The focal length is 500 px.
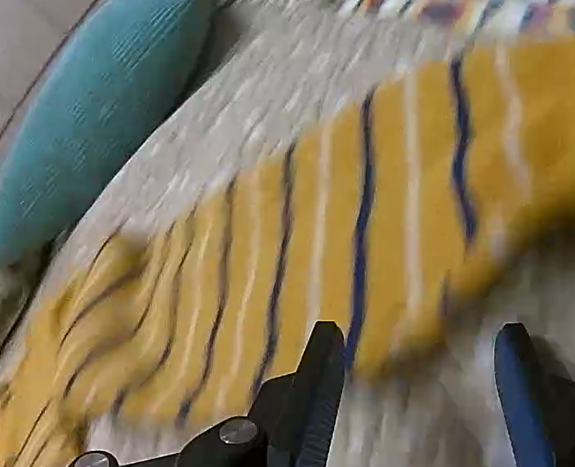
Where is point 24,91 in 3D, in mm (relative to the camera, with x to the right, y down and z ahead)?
(-1256, -605, 2033)

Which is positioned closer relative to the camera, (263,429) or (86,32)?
(263,429)

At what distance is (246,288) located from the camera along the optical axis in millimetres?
220

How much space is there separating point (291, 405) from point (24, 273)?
701mm

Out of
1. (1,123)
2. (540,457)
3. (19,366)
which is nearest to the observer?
(540,457)

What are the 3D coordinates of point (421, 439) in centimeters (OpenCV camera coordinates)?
(3.7, 6.2, 13.8)

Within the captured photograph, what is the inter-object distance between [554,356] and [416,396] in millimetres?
46

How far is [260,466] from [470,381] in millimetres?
80

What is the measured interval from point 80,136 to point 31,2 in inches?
72.13

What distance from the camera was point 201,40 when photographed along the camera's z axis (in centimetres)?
50.7

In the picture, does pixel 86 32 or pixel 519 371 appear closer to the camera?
pixel 519 371

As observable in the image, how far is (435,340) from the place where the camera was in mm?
148

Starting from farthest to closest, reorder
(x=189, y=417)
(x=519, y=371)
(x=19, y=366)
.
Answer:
(x=19, y=366)
(x=189, y=417)
(x=519, y=371)

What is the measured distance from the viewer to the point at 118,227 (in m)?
0.474

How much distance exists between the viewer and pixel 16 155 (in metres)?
0.582

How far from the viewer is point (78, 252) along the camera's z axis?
0.550 metres

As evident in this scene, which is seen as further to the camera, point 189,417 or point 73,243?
point 73,243

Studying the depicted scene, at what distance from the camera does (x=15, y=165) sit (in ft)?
1.895

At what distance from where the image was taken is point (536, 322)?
0.418 ft

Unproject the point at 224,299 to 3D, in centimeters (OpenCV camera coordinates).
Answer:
(-3.0, 3.0, 23.0)

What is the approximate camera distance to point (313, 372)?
0.103 meters

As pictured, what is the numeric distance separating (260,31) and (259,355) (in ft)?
1.215

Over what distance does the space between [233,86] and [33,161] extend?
31.1 centimetres
